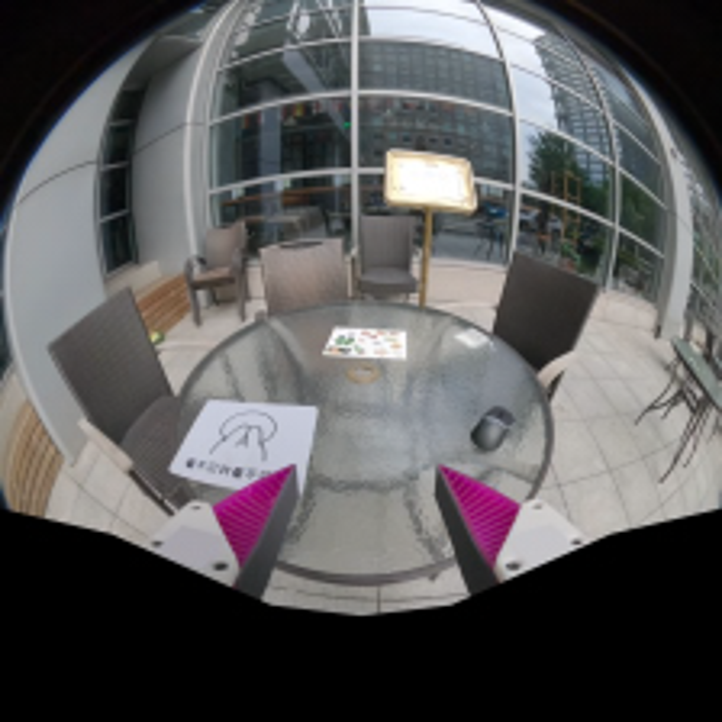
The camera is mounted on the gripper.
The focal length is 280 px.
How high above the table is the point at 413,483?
Its height is 0 inches.
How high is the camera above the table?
The camera is at 16 inches.
